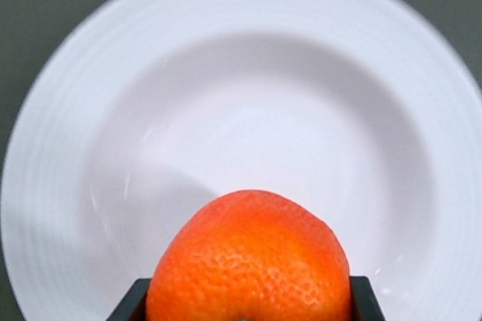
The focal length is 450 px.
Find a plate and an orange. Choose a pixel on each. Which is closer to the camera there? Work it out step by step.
Plate: pixel (274, 73), depth ≈ 20.8 cm
Orange: pixel (249, 312), depth ≈ 12.4 cm
Depths: 12.4 < 20.8
Closer to the camera: orange
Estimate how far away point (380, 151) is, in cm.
21.3
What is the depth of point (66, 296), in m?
0.19
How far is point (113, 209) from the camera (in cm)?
20.3
